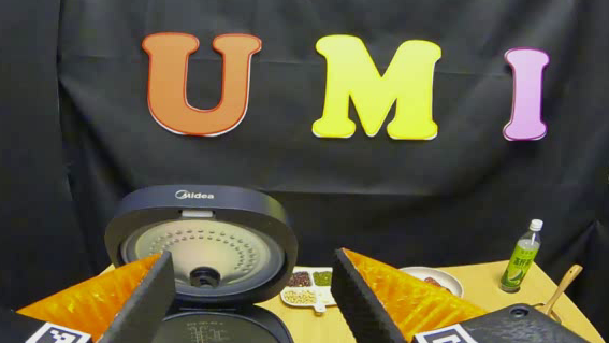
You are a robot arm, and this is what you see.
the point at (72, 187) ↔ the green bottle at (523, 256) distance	120.2 cm
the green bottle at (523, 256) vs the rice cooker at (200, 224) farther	the green bottle
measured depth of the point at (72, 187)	86.8 cm
